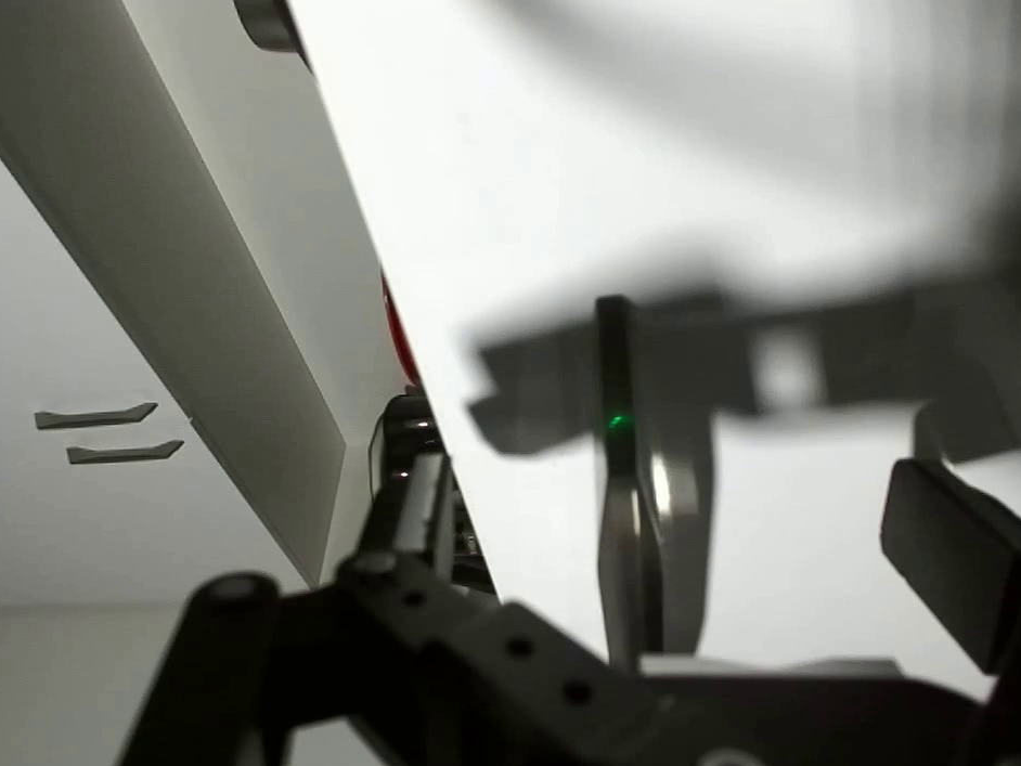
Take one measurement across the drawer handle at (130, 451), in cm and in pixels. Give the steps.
Real span ≈ 15.6 cm
Edge pixels: (67, 456), (178, 449)
Apparent span = √((178 − 67)² + (456 − 449)²) = 111 px
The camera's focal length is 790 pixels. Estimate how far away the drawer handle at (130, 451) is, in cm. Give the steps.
Depth = focal length × real span / apparent span = 790 × 15.6 / 111 = 111.0 cm
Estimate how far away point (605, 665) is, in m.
0.088
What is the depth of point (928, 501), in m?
0.145
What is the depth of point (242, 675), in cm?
9.1
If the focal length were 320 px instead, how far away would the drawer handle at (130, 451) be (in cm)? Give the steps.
Depth = focal length × real span / apparent span = 320 × 15.6 / 111 = 45.0 cm
